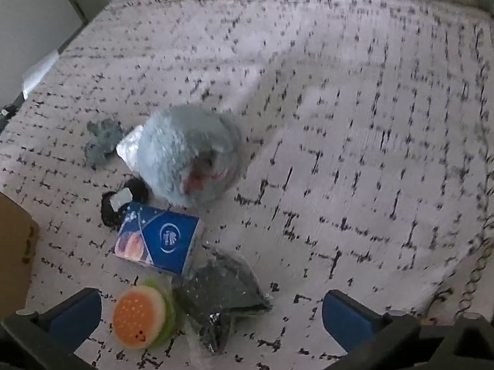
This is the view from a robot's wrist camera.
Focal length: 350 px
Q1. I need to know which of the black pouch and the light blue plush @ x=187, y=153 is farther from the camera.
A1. I'd go with the black pouch.

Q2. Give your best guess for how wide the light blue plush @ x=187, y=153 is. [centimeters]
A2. 9.5 cm

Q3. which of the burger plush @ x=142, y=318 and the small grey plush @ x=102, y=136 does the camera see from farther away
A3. My answer is the small grey plush.

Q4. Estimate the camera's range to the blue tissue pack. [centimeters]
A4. That's 28.5 cm.

